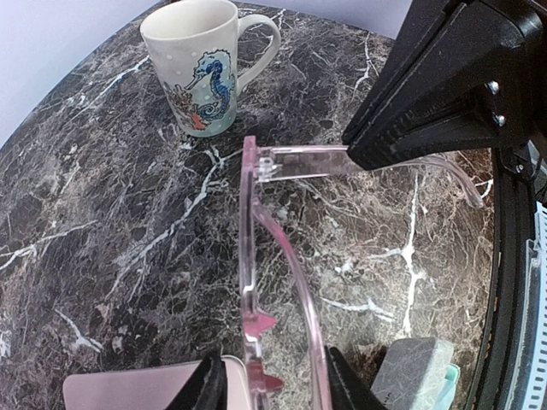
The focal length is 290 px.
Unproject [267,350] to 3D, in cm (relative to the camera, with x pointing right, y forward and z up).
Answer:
(0.1, 22.8, -12.2)

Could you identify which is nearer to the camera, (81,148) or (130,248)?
(130,248)

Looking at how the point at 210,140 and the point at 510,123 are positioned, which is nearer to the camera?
the point at 510,123

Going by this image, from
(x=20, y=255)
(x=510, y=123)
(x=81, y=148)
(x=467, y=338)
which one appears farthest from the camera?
(x=81, y=148)

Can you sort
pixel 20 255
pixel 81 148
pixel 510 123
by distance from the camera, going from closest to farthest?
1. pixel 510 123
2. pixel 20 255
3. pixel 81 148

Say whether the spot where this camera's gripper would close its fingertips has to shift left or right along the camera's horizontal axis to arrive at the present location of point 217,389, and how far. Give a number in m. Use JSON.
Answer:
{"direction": "left", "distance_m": 0.017}

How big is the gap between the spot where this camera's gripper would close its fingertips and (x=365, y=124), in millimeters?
95

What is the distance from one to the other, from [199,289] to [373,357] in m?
0.167

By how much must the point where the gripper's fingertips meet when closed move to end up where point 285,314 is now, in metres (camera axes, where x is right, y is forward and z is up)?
(0.015, 0.150, -0.040)

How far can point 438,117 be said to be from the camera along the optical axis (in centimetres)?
10.5

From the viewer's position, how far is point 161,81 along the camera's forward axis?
26.4cm

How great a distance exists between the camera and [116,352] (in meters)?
0.221

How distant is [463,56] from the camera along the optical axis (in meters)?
0.065

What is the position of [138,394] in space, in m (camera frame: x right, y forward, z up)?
(-0.099, 0.181, -0.146)

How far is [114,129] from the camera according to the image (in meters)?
0.343

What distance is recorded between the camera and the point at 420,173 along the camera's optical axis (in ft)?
1.025

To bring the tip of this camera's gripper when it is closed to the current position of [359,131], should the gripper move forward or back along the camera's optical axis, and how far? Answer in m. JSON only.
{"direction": "forward", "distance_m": 0.019}

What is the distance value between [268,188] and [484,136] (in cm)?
22.5

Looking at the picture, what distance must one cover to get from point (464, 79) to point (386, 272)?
0.223 meters

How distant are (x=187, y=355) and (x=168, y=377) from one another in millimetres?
36

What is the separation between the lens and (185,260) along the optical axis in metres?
0.264

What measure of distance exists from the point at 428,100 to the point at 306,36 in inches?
17.55

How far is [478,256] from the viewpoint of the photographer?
26.4 cm

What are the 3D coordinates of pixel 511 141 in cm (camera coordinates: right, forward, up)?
(10.0, 8.9, 2.6)

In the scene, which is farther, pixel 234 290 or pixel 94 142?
pixel 94 142

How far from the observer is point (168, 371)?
191mm

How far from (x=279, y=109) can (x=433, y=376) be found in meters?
0.323
